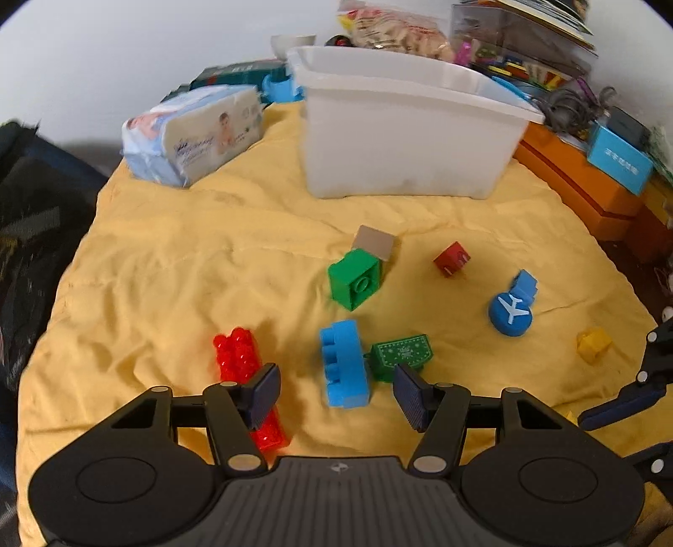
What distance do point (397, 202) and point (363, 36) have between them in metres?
0.469

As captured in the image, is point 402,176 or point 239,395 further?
point 402,176

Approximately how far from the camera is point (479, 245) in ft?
0.928

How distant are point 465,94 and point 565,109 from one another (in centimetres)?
31.7

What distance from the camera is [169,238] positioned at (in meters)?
0.250

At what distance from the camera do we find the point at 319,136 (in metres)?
0.262

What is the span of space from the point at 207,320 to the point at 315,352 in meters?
0.078

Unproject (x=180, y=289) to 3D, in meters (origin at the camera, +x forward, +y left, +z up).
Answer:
(0.219, 0.118, 0.008)

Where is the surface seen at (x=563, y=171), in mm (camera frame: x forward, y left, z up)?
(368, -357, 201)

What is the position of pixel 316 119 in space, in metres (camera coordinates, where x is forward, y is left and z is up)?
(0.247, 0.017, 0.160)

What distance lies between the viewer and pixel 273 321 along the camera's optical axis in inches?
8.30

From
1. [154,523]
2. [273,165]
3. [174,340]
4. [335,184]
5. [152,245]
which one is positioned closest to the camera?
[154,523]

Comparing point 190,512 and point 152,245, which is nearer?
point 190,512

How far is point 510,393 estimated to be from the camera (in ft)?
0.290

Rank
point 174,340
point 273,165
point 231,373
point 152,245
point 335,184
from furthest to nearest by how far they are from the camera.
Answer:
point 273,165 → point 335,184 → point 152,245 → point 174,340 → point 231,373

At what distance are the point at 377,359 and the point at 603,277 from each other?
31.9 cm

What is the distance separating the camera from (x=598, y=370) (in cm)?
19.8

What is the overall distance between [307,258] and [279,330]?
6.9cm

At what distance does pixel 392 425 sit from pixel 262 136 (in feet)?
1.313

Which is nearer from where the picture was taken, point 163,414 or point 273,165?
point 163,414

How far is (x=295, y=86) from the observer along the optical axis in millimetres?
243

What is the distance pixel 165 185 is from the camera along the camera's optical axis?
29.6cm

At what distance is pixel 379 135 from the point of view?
26.5 cm
